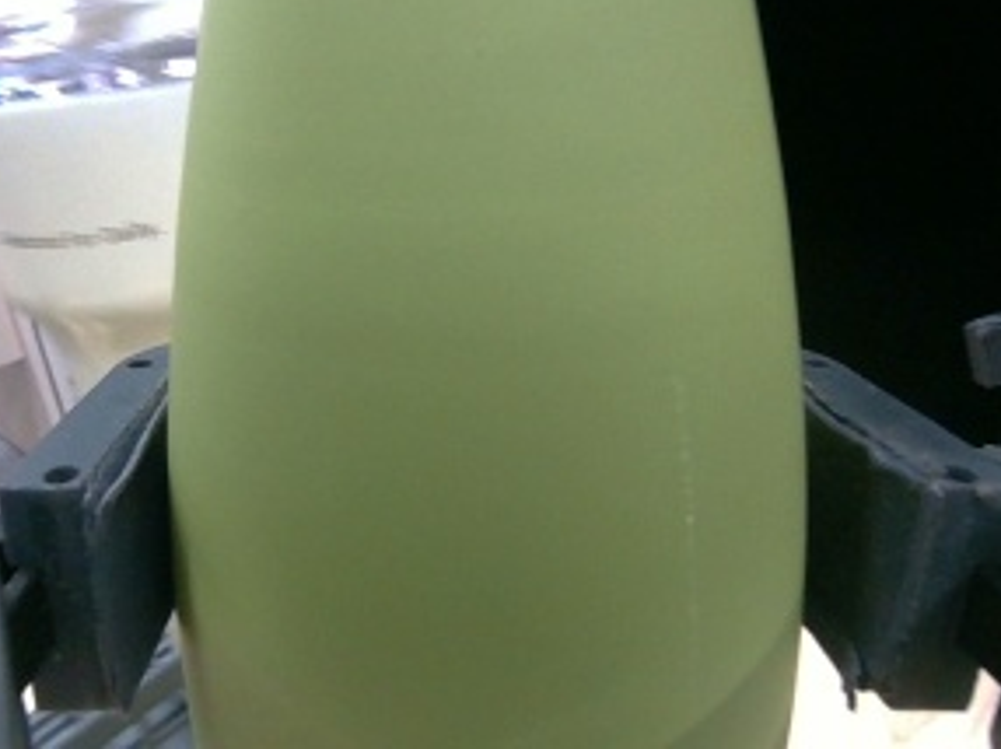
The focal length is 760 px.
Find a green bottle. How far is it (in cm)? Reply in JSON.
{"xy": [484, 446], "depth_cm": 5.7}
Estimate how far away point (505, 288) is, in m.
0.056
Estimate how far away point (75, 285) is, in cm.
17.4
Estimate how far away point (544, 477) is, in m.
0.058
